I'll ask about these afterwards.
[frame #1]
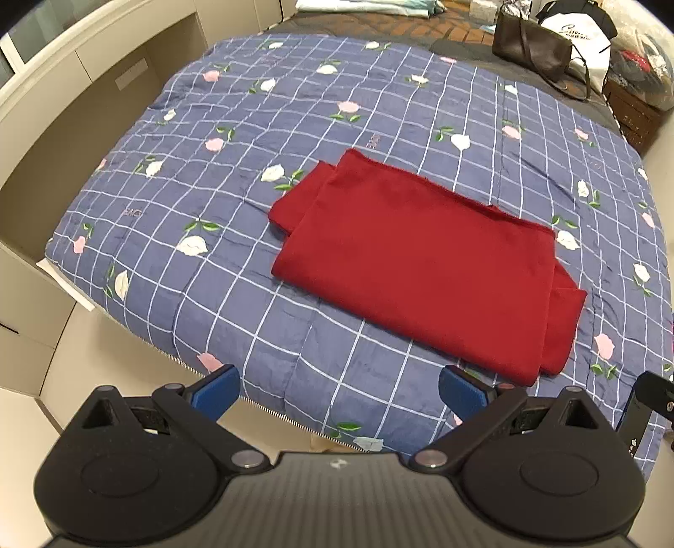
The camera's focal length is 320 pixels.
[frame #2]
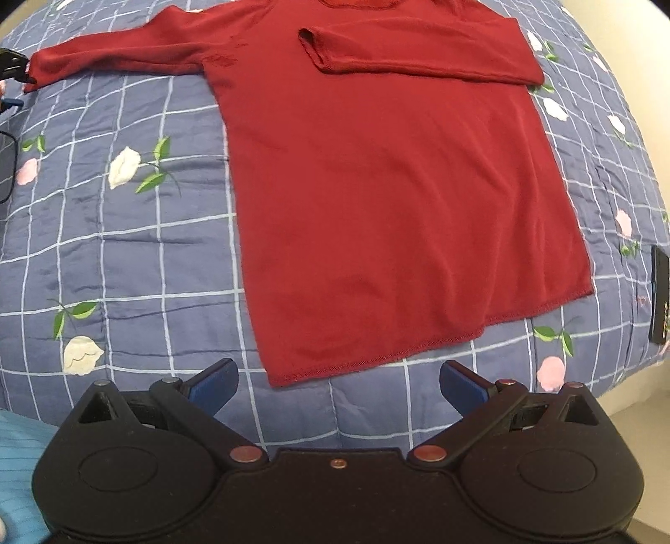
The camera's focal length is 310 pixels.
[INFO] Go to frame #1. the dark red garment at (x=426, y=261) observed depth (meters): 0.449
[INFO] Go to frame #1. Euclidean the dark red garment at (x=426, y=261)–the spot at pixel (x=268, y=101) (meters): 0.575
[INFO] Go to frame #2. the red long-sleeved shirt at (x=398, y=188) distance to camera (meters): 0.277
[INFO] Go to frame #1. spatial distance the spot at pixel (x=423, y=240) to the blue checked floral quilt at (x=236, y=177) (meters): 0.374
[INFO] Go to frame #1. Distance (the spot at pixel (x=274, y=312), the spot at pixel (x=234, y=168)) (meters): 0.330
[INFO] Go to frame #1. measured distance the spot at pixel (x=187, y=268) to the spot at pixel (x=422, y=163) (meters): 0.473
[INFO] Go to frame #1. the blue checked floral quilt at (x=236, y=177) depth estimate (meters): 0.559
